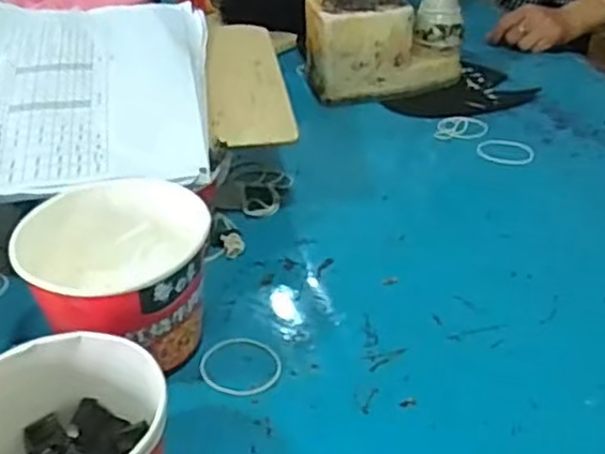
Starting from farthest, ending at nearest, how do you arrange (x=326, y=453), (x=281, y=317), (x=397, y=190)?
(x=397, y=190) > (x=281, y=317) > (x=326, y=453)

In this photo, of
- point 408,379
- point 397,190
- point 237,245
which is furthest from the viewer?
point 397,190

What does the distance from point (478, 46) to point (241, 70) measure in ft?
1.565

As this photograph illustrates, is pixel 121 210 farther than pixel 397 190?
No

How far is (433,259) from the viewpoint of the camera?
0.653 metres

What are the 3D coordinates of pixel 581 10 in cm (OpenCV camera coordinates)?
(42.5, -33.0, 110.1)

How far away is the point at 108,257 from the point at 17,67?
0.281 metres

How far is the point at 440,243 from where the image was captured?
0.675m

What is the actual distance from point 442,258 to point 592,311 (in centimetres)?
13.3

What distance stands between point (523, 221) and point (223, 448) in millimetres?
369

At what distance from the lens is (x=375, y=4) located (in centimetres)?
89.5

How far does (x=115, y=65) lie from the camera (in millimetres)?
735

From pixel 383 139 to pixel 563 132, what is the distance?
0.213 meters

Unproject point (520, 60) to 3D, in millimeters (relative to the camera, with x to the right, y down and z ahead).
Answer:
(310, -236, 1029)

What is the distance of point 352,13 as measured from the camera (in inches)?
34.43

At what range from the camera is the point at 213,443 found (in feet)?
1.615

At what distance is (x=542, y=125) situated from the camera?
2.841 ft

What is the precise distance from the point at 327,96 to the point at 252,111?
245 millimetres

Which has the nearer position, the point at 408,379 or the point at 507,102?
the point at 408,379

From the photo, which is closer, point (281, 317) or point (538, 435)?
point (538, 435)

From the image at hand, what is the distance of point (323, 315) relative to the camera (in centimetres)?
59.9

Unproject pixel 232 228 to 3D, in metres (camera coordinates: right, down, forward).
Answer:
(-0.065, 0.001, 0.687)

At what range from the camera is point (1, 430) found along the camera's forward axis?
44.6 centimetres
